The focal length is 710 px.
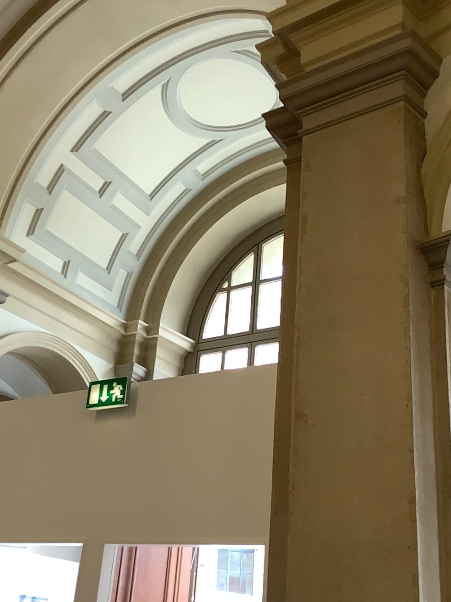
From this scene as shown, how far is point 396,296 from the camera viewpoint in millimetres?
3076

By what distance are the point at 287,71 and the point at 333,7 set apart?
0.40 metres

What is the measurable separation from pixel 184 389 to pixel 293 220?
169 centimetres

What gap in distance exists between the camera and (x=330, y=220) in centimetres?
344

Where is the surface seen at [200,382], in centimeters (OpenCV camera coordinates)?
(-17, 55, 472)

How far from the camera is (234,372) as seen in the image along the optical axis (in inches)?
181

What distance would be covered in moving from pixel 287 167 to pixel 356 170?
41 centimetres

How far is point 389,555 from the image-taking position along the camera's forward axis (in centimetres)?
263

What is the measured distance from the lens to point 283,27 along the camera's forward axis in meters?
4.04

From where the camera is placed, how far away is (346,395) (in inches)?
118

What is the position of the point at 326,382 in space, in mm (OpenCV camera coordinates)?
(443, 358, 3090)

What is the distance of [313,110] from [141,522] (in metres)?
2.72

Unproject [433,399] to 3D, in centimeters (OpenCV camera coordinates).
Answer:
(84, 40, 288)

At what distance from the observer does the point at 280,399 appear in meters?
3.19

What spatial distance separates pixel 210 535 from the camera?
13.7 feet

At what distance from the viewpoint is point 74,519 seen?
476cm
